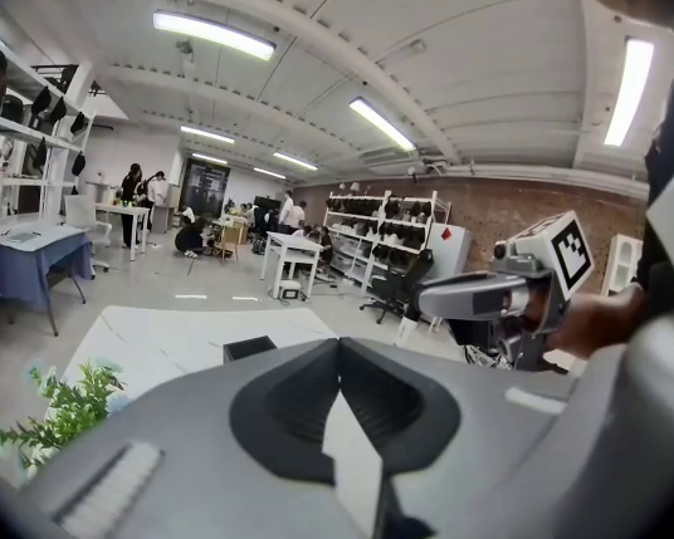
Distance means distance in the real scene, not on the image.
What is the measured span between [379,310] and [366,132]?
10.174 feet

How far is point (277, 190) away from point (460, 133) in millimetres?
4647

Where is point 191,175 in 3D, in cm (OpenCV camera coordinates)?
(-420.9, -263.2, 421.0)

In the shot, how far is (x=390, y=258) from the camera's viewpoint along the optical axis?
3.340 m

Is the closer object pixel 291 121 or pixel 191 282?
pixel 191 282

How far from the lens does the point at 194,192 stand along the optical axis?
436.3 cm

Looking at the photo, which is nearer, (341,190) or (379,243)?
(379,243)

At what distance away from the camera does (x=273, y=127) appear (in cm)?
320.5

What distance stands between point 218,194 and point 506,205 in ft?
21.702

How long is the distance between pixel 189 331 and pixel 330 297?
260.2 cm

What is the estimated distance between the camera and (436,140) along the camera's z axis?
2219mm

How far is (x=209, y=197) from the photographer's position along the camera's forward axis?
14.868 ft

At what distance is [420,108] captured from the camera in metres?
1.826

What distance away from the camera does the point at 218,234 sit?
387.1 centimetres

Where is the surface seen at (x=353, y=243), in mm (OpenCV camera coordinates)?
(382, -587, 4180)

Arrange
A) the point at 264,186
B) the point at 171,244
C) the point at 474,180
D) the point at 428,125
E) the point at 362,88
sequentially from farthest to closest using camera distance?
the point at 264,186 → the point at 171,244 → the point at 474,180 → the point at 428,125 → the point at 362,88

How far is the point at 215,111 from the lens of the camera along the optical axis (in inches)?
101.88

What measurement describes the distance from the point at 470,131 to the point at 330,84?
2075 mm

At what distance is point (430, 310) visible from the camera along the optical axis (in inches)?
6.66

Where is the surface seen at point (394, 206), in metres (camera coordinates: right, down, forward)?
(1.070, -1.153, 3.311)

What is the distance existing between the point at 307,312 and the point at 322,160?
4937 millimetres

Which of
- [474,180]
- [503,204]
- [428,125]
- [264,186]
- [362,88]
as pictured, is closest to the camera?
[362,88]

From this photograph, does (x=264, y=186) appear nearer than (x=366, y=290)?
No
